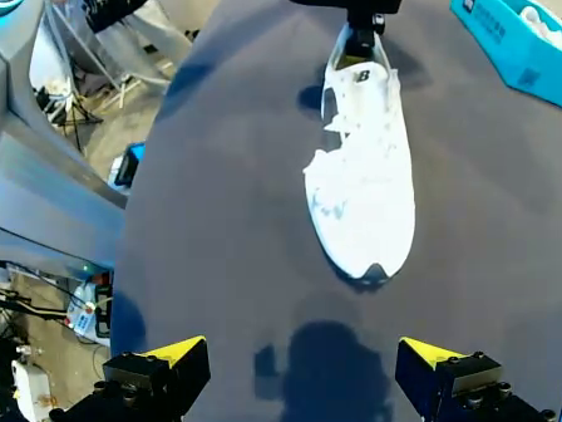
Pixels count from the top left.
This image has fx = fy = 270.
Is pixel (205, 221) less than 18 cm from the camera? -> nope
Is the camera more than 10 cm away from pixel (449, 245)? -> yep
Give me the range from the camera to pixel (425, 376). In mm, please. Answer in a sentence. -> The depth of pixel (425, 376) is 66 mm.
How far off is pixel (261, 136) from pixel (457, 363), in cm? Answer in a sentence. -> Measured in 3D, the distance from pixel (457, 363) to pixel (261, 136) is 33.2 cm.
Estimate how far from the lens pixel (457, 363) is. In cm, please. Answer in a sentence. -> Pixel (457, 363) lies at roughly 6.1 cm from the camera.
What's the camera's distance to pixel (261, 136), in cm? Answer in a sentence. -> The range from the camera to pixel (261, 136) is 34.6 cm.
